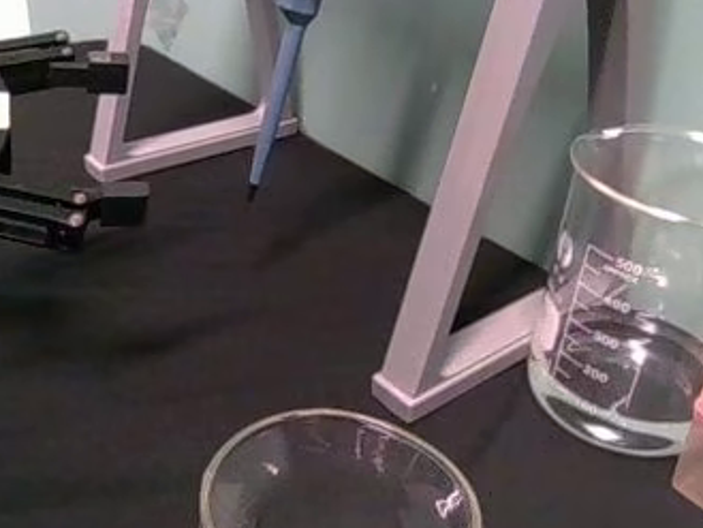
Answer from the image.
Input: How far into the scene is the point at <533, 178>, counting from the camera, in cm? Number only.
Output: 49
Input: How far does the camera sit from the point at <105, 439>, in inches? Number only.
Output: 14
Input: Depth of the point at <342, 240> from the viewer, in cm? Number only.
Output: 51
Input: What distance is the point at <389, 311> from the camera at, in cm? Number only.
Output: 45
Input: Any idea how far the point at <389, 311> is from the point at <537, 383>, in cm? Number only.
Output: 9
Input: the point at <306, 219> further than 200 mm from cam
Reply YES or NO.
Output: YES
